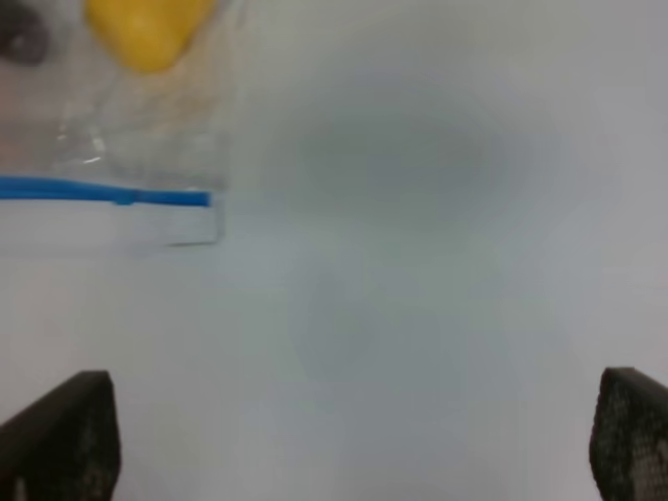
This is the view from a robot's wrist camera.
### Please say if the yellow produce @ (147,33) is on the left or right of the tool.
left

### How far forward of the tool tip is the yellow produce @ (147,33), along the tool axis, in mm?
370 millimeters

